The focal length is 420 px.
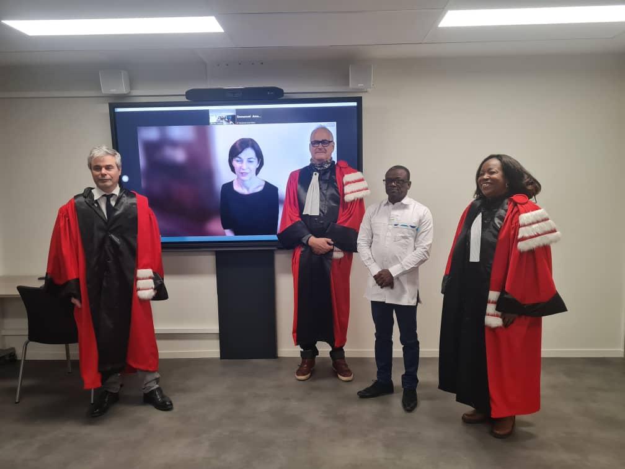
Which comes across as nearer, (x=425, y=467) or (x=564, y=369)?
(x=425, y=467)

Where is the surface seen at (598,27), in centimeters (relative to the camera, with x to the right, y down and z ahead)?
(196, -142, 289)

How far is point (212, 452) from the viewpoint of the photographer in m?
2.40

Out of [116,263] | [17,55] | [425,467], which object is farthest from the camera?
[17,55]

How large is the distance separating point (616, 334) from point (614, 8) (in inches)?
103

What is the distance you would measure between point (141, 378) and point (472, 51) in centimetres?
366

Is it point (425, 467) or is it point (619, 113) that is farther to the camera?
point (619, 113)

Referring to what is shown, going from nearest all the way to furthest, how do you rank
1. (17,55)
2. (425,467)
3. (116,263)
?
(425,467)
(116,263)
(17,55)

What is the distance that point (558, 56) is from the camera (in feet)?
11.5

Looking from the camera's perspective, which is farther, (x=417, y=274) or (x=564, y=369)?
(x=564, y=369)

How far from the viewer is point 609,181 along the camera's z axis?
11.7 feet

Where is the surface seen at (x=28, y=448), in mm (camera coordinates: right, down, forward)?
(-1665, 1254, 2475)

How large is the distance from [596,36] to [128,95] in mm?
3726

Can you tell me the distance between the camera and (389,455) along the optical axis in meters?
2.34

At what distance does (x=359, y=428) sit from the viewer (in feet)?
8.52

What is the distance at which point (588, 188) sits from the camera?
3.59m

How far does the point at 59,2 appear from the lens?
7.74ft

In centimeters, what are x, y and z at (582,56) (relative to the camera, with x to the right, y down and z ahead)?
(224, -148, 349)

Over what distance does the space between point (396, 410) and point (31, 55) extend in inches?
153

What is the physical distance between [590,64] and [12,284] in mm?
5101

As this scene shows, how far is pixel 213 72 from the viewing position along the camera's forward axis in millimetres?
3596

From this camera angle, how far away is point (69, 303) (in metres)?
2.83

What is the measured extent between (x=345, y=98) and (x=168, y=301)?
2.35 m
